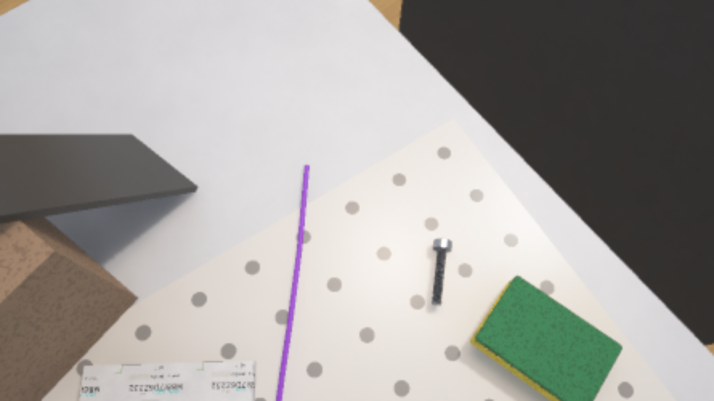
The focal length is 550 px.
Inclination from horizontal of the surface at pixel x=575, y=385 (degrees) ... 0°
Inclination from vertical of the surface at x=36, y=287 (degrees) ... 0°
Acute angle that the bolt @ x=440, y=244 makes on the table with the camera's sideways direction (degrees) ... 81°
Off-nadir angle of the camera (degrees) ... 22°
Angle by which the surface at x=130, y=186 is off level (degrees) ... 55°
